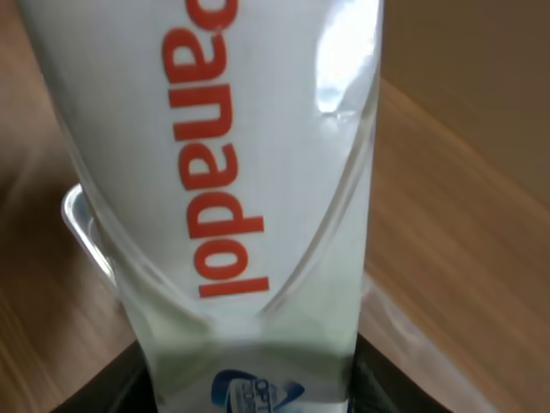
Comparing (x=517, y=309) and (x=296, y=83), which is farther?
(x=517, y=309)

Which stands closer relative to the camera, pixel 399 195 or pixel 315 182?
pixel 315 182

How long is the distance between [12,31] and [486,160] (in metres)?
0.594

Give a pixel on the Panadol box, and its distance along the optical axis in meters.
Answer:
[230, 195], 0.061 meters

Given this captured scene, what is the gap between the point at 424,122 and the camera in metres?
0.492

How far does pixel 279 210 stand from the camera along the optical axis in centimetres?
6.3

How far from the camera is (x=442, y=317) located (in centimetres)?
36.3

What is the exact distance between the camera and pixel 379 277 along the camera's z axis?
0.369 meters

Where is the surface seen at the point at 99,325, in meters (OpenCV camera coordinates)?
(-0.141, 0.095, 0.292)

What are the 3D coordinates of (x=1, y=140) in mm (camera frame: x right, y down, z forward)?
(-267, -64, 349)

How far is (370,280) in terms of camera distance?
0.365 meters

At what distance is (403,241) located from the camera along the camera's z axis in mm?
395

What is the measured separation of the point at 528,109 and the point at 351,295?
1.448ft

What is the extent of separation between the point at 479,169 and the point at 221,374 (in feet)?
1.600

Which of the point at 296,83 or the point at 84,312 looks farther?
the point at 84,312

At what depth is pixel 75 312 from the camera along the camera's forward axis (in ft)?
0.958

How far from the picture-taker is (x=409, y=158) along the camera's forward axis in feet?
1.490
